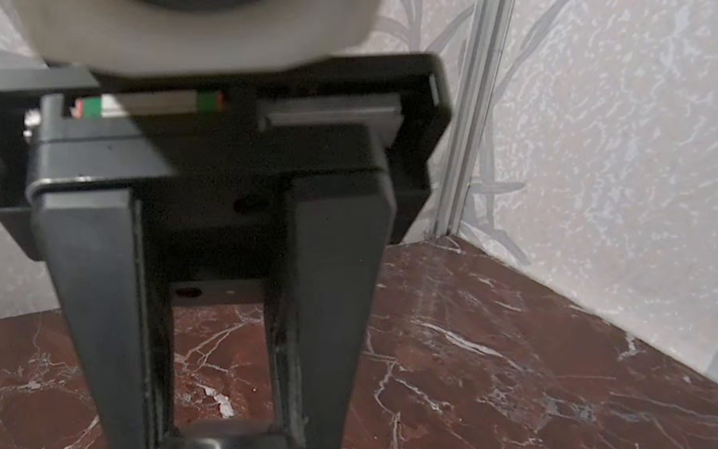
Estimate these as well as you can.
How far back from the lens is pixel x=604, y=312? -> Depth: 74.8 centimetres.
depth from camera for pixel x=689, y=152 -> 67.7 centimetres.
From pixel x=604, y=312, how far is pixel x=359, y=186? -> Roughly 71.2 centimetres.
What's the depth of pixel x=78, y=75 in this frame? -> Around 10.3 centimetres.
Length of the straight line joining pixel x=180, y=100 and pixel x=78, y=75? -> About 2.2 centimetres apart.
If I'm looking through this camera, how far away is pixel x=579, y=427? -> It's about 52.0 centimetres away.
